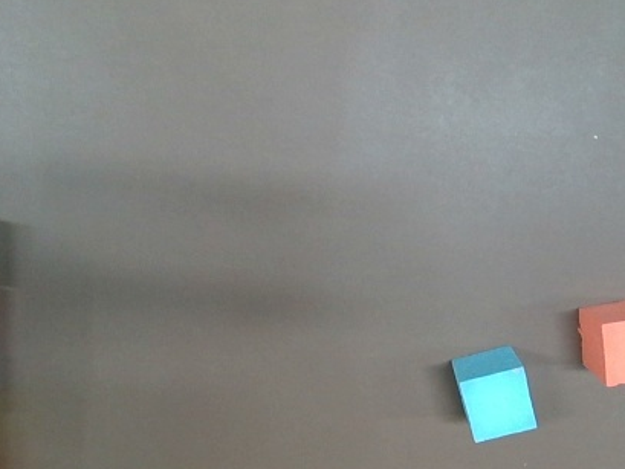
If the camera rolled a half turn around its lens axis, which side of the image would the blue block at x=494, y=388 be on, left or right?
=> left
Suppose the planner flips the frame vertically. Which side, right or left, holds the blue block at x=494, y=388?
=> right
